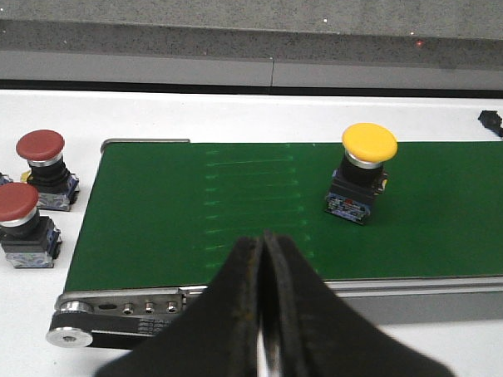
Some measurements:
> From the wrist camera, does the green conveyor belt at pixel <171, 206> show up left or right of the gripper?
For the green conveyor belt at pixel <171, 206>, it's left.
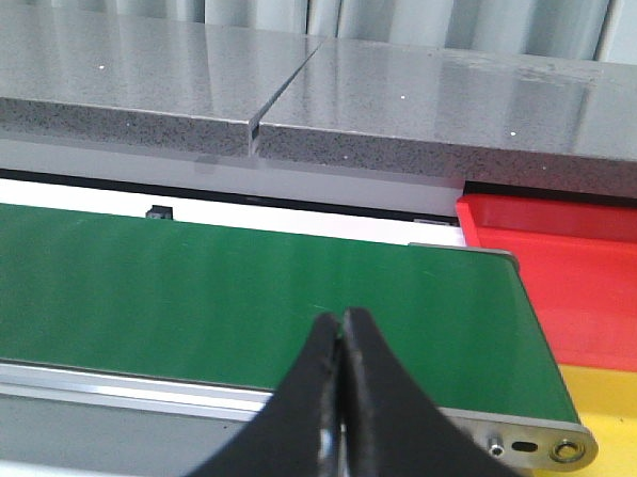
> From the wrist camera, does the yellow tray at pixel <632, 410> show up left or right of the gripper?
For the yellow tray at pixel <632, 410>, it's right.
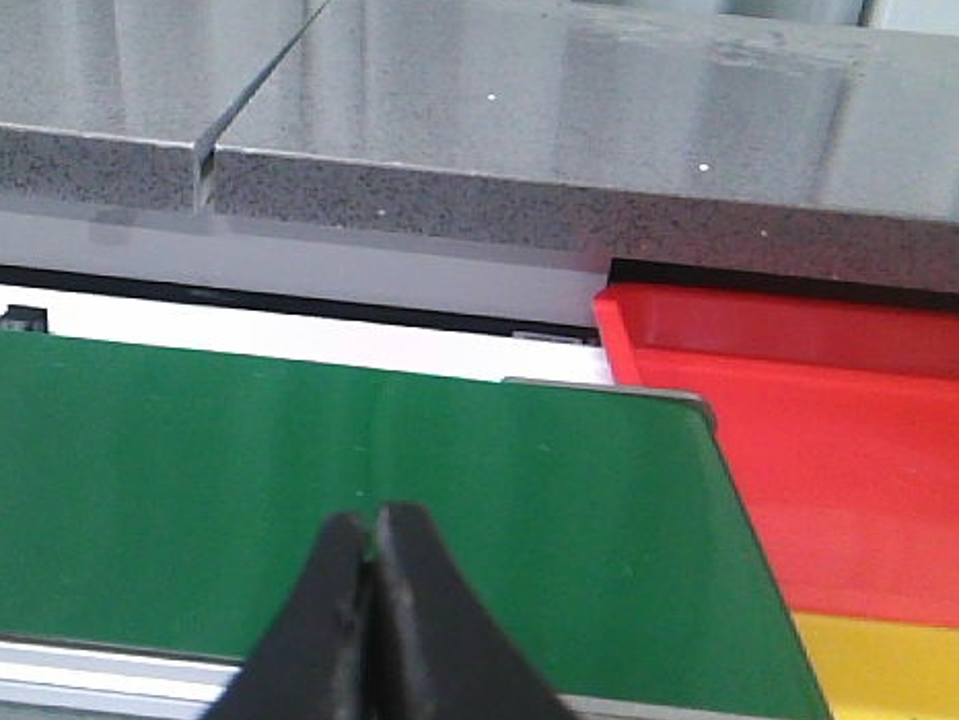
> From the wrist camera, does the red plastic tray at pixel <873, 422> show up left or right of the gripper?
For the red plastic tray at pixel <873, 422>, it's right.
